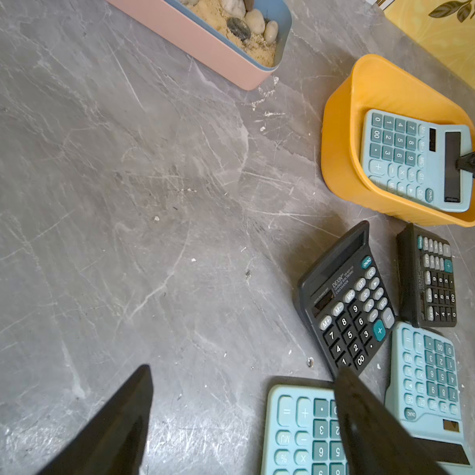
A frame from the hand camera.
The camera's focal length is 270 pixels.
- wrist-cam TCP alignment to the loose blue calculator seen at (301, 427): Right 6.0 centimeters, down 18.9 centimeters
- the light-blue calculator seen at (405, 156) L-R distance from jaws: Right 22.9 centimeters
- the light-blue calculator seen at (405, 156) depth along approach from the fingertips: 30.8 centimeters
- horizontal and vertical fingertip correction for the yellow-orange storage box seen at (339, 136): Right 11.3 centimeters, up 4.1 centimeters
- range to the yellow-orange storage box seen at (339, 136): 30.1 centimeters
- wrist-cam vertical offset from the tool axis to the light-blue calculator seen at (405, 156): Up 0.9 centimeters
